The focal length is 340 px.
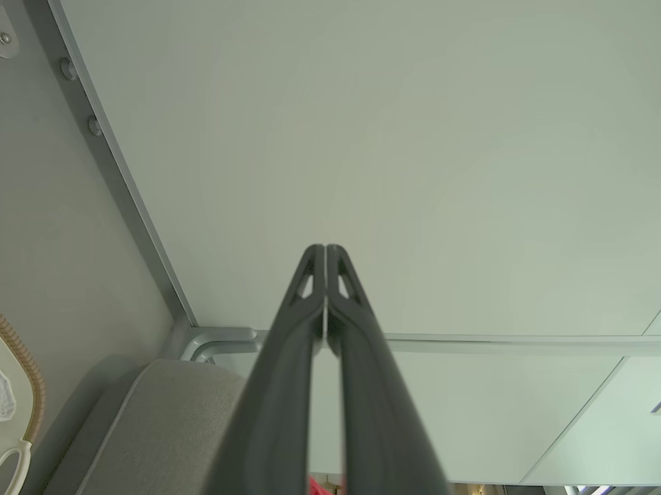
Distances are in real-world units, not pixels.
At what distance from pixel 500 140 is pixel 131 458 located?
0.77 meters

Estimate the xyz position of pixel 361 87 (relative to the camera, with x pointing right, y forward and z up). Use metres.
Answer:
(0.047, 0.503, 0.243)

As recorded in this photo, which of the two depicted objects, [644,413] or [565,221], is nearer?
[565,221]

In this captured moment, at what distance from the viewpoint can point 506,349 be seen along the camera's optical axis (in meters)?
0.88

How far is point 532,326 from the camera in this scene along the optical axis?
82.9 cm

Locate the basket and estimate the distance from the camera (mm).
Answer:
(12, 344), 332 mm

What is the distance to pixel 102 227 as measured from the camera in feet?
2.10

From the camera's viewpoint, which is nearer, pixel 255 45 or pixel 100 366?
pixel 255 45

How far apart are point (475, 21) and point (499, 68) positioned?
7.4 centimetres

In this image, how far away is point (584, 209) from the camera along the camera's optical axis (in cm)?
60.4

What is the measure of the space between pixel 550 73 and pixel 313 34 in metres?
0.34

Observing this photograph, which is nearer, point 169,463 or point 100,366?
point 169,463

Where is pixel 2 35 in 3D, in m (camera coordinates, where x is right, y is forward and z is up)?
(-0.406, 0.367, 0.263)

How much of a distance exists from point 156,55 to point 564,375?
1201mm

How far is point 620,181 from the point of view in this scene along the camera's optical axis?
567 millimetres

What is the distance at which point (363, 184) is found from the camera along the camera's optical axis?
0.60 meters

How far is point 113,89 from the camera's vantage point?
1.695 ft

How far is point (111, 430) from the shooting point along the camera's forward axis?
544 mm
